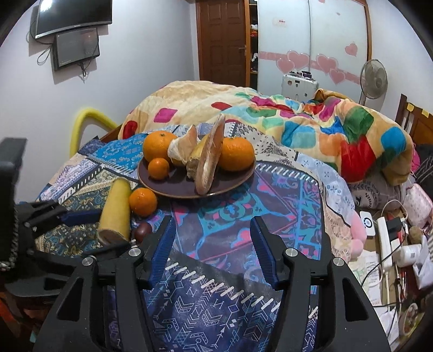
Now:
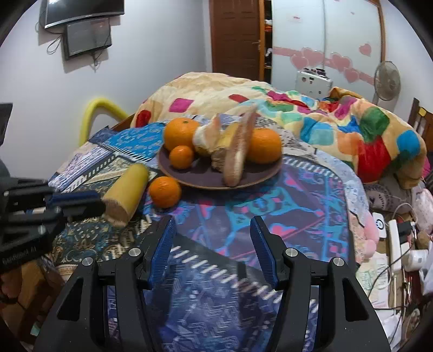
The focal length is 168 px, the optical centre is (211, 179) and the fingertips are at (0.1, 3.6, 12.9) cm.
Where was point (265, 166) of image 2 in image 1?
[236, 173]
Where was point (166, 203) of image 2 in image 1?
[144, 212]
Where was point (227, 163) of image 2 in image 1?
[197, 173]
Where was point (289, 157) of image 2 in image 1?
[263, 164]
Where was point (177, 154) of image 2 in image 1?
[155, 166]
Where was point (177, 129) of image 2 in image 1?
[155, 143]
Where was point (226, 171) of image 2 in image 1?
[196, 180]
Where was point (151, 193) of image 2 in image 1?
[131, 203]
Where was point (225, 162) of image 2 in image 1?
[197, 172]
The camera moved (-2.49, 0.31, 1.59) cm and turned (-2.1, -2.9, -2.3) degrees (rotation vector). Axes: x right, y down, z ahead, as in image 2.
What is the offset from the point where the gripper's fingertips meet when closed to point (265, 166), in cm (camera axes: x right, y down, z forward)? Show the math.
Same point in image 1: (236, 173)
Lens distortion: too large to triangulate
Depth ≈ 22.9 cm
Right of the camera ≈ 7.6 cm
Down from the camera ≈ -1.9 cm
Offset = (right, down, depth) - fingertips = (7.6, -1.9, 22.9) - (0.1, 3.6, 12.9) = (7.5, -5.5, 10.0) cm
Would the fingertips close on that exact spot? no
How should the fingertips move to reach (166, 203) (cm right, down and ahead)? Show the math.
Same point in image 1: (144, 212)
Lens distortion: too large to triangulate
Depth ≈ 18.3 cm
Right of the camera ≈ -5.1 cm
Down from the camera ≈ 2.7 cm
Offset = (right, down, depth) - fingertips = (-5.1, 2.7, 18.3) - (0.1, 3.6, 12.9) = (-5.2, -0.9, 5.4) cm
Would the fingertips close on that exact spot? no
